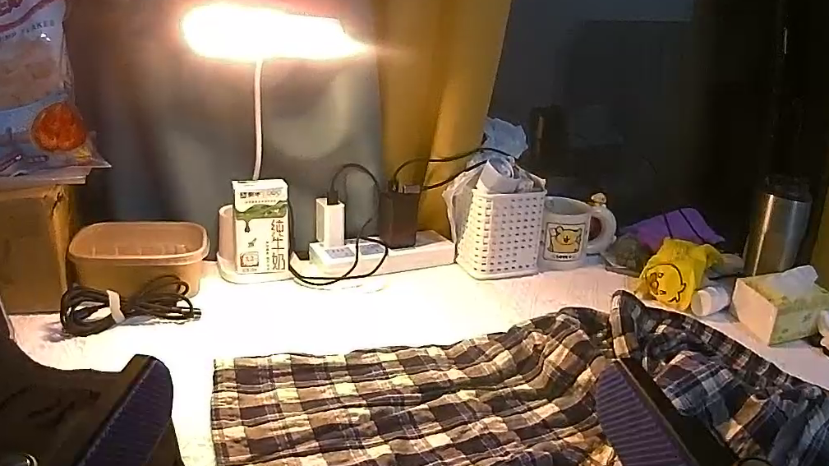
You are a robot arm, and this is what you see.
the beige box @ (775, 317) distance from viewpoint (cm):
43.0
the power strip @ (432, 250) distance from viewpoint (cm):
67.0
the white basket @ (501, 228) distance from viewpoint (cm):
62.1
